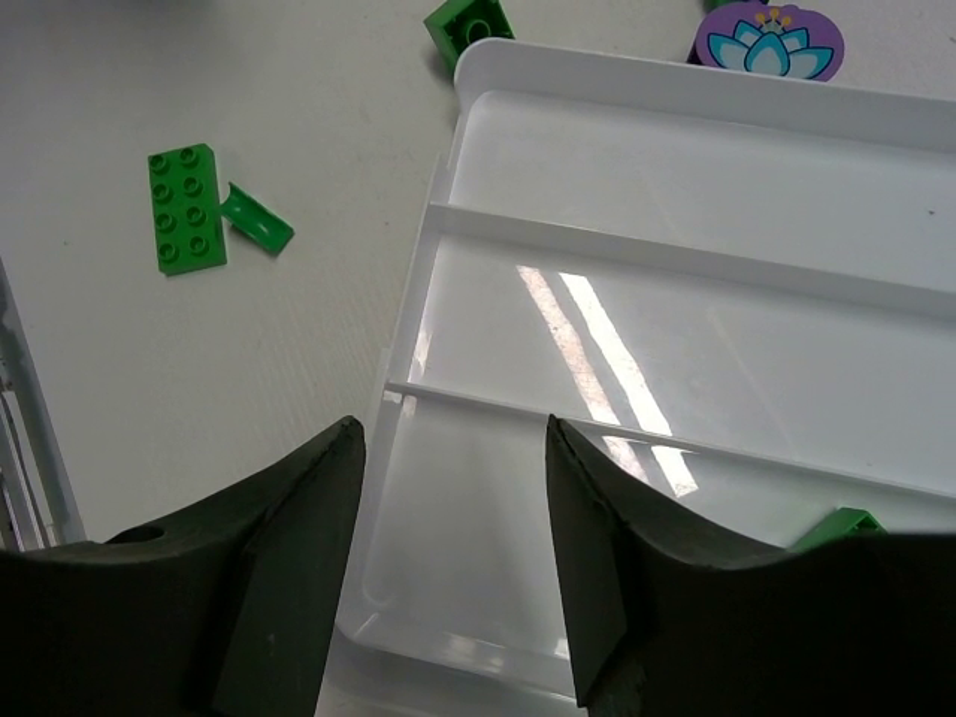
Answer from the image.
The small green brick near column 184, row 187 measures 3.2 cm across.
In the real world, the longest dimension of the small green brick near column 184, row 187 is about 6.4 cm.
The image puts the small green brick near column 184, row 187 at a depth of 29.4 cm.
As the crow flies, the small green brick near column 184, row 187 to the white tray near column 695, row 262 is 25.4 cm.
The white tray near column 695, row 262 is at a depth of 27.0 cm.
